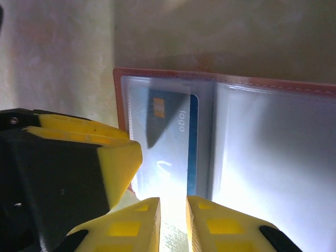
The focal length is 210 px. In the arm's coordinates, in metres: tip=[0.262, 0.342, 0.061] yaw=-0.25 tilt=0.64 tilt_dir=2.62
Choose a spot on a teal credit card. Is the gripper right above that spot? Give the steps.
Teal credit card: pixel (173, 137)
Where the gripper would land: (203, 177)
Gap right in the picture ≈ -0.019 m
Gap up in the picture ≈ 0.021 m
Picture right, in the arm's axes = (cos(yaw), sin(yaw)) = (cos(-0.25), sin(-0.25)) = (0.969, -0.247)
Picture up, in the arm's axes = (-sin(yaw), cos(yaw)) = (0.247, 0.969)
Move = gap right × picture right + gap up × picture up = -0.019 × (0.969, -0.247) + 0.021 × (0.247, 0.969) = (-0.013, 0.025) m
Target = tip + move = (0.262, 0.342) + (-0.013, 0.025) = (0.249, 0.367) m
Length of the move = √((-0.013)² + 0.025²) = 0.028 m
Lined up (within 0.02 m)? 0.028 ≥ 0.02, so no
